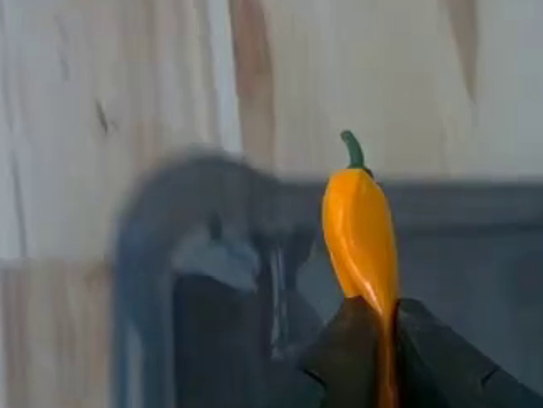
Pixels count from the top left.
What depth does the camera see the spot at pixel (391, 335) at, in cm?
8.7 cm
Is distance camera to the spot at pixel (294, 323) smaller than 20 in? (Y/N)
Y
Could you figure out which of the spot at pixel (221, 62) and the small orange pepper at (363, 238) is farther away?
The spot at pixel (221, 62)
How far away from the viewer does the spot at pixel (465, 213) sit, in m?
0.226 m
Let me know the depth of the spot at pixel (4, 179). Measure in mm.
204 mm
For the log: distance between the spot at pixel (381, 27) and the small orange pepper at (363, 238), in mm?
161 mm
